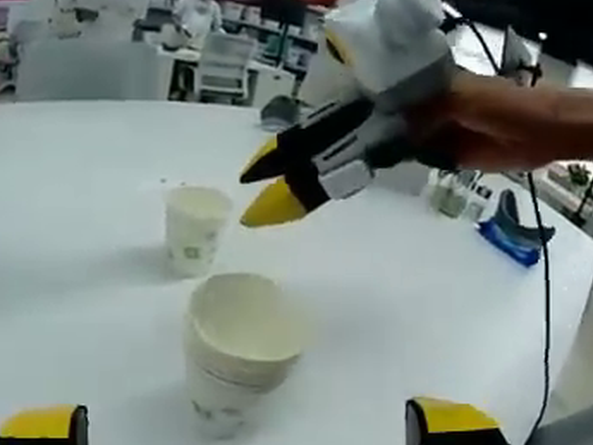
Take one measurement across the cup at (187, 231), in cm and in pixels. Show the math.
Real size ~ 6.1 cm
Opposite edges: (165, 231), (220, 231)
Size in pixels = 220 - 165 = 55 px
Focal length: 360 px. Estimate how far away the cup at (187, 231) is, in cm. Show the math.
Depth = focal length * real size / size in pixels = 360 * 6.1 / 55 = 39.9 cm
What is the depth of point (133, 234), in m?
0.460
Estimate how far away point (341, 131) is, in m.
0.268
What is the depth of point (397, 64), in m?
0.189
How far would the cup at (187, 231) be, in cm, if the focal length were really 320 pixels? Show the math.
Depth = focal length * real size / size in pixels = 320 * 6.1 / 55 = 35.5 cm
